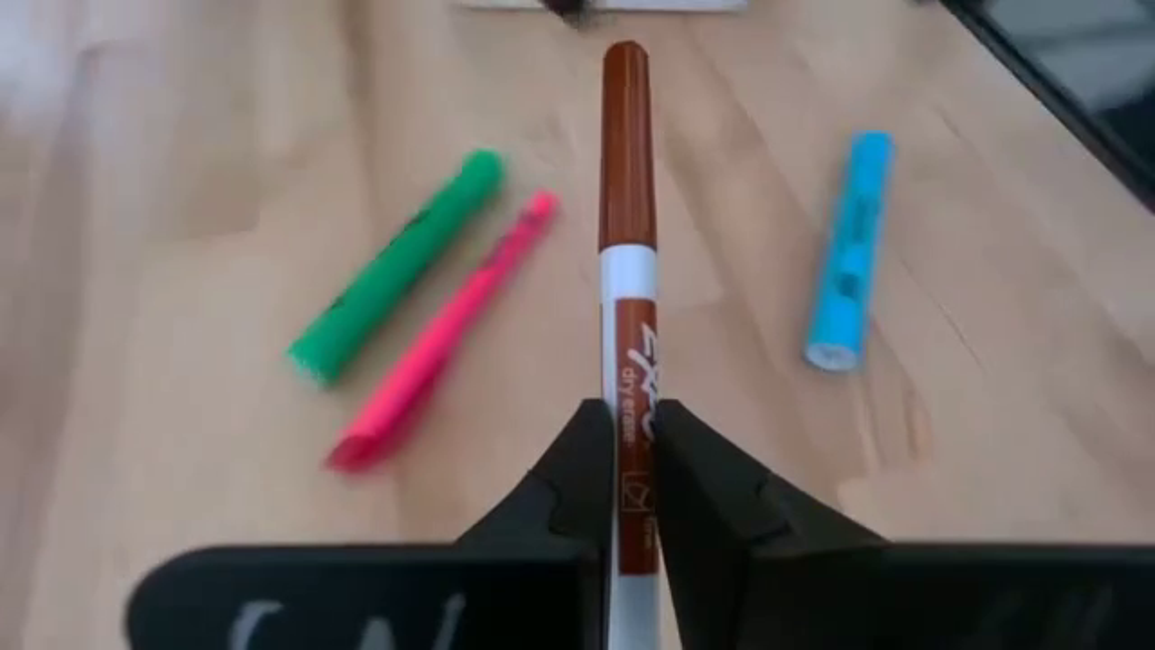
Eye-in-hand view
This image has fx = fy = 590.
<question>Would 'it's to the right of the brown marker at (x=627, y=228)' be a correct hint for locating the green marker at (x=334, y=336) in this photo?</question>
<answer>no</answer>
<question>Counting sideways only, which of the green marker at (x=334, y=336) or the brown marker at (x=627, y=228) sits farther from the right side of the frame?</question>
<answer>the green marker</answer>
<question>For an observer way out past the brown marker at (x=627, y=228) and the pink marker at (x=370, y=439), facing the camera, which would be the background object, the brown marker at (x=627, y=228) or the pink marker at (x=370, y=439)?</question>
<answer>the brown marker</answer>
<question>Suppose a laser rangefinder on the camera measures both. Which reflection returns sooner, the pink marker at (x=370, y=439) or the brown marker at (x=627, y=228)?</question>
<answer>the brown marker</answer>
